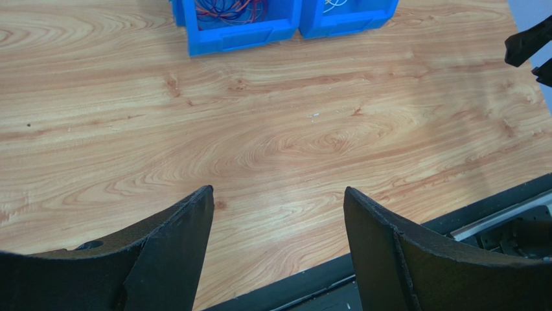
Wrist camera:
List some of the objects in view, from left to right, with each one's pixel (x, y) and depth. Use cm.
blue plastic bin: [281, 21], 37.8 cm
blue plastic bin: [355, 16], 42.3 cm

